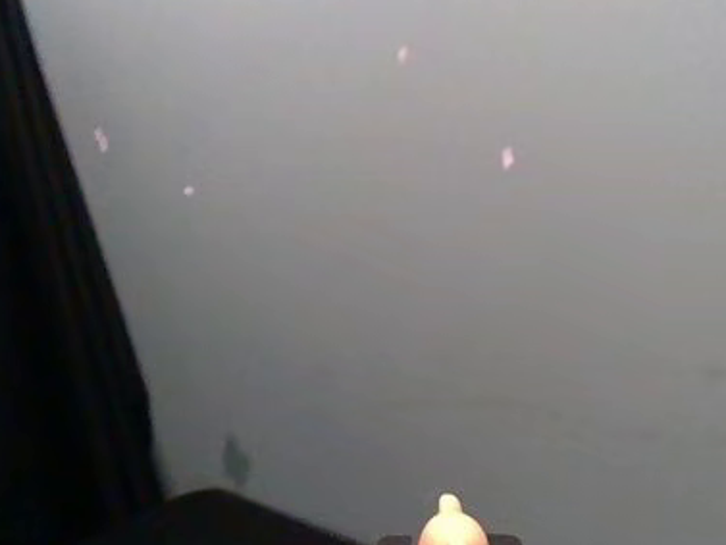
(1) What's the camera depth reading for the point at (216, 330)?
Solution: About 0.854 metres.
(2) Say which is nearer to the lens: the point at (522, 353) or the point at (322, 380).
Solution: the point at (522, 353)
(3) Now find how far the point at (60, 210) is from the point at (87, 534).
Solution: I get 0.443 metres.
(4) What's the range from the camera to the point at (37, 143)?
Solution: Close to 0.993 metres.
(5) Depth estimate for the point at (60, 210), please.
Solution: Roughly 1.001 metres.
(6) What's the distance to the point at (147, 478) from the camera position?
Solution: Roughly 1.056 metres from the viewpoint.
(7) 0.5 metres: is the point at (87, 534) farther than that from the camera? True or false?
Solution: true
